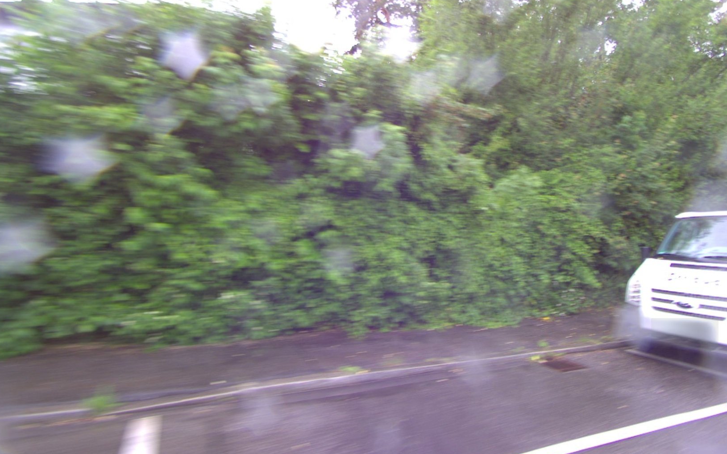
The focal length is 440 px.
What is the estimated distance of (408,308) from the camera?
22.2 ft

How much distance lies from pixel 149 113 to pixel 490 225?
542cm

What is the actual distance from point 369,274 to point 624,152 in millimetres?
6081

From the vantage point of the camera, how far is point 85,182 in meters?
5.42

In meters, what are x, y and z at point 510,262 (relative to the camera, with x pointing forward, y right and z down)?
(7.60, 2.59, 0.59)

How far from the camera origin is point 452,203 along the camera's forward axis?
7.39 m

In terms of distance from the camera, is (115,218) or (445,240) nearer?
(115,218)

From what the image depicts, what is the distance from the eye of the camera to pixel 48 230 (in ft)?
16.5

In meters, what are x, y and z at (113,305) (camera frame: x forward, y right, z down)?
(5.28, -2.91, 0.88)

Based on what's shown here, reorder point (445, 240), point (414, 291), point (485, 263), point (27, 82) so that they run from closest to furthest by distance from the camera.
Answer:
1. point (27, 82)
2. point (414, 291)
3. point (445, 240)
4. point (485, 263)

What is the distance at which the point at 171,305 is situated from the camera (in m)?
5.26

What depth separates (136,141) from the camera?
5271 millimetres

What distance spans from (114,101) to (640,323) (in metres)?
6.86

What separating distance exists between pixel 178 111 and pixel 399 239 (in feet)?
11.3

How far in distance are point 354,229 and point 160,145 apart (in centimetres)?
267

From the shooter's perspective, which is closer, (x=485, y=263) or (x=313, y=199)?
(x=313, y=199)

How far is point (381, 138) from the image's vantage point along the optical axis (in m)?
5.67

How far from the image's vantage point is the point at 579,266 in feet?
25.9

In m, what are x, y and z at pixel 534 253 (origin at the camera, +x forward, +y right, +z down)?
(8.32, 3.30, 0.50)

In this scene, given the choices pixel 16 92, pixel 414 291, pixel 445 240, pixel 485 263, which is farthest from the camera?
pixel 485 263

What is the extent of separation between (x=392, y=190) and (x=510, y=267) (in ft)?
8.25

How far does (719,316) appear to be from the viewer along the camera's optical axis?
4651 millimetres

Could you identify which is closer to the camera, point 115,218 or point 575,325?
point 115,218
